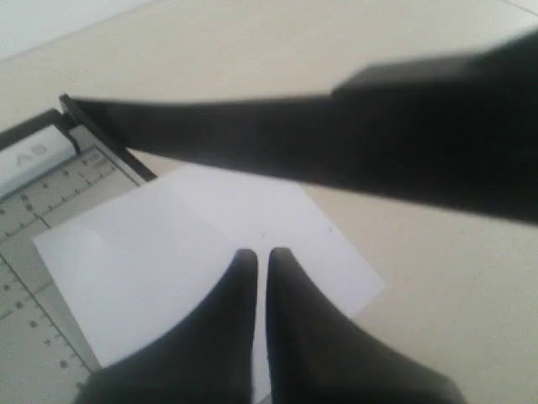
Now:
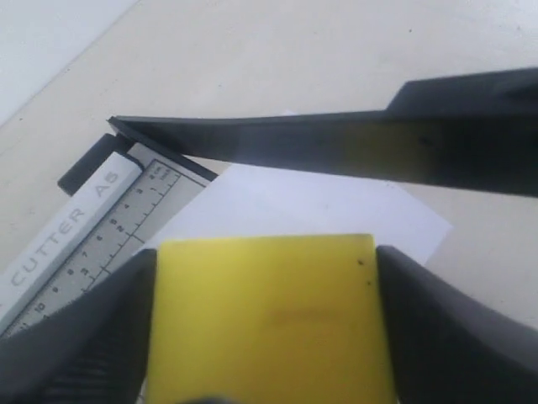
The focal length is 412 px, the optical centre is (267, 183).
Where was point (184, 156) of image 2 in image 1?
[127, 149]
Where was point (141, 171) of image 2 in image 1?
[75, 153]
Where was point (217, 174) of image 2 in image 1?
[156, 175]
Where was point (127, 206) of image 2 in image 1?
[45, 186]
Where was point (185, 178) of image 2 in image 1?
[120, 172]
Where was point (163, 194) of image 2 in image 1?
[90, 183]
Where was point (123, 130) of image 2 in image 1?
[71, 109]
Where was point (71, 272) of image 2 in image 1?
out of view
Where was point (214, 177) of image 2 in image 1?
[152, 177]
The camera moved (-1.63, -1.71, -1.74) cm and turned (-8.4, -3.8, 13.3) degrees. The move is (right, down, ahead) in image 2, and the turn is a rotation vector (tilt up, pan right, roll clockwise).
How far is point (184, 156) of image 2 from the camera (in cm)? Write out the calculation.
In image 1: (127, 149)
Lens distortion: small
Corrected for the turn = (127, 149) rotated by (8.4, 3.8, -13.3) degrees = (144, 119)
Disparity in x = 144 - 184 = -40 px
Pixels from centre = 144 - 267 = -123 px
Depth = (focal length * move right - pixels from centre * move ahead) / disparity = (412 * (-1.63) - (-123) * (-1.74)) / (-40) = (-671.56 - 214.02) / (-40) = -885.58 / (-40) = 22.1 cm
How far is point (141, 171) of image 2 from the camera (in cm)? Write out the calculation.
In image 1: (75, 153)
Lens distortion: small
Corrected for the turn = (75, 153) rotated by (8.4, 3.8, -13.3) degrees = (96, 135)
Disparity in x = 96 - 141 = -45 px
Pixels from centre = 96 - 267 = -171 px
Depth = (focal length * move right - pixels from centre * move ahead) / disparity = (412 * (-1.63) - (-171) * (-1.74)) / (-45) = (-671.56 - 297.54) / (-45) = -969.1 / (-45) = 21.5 cm
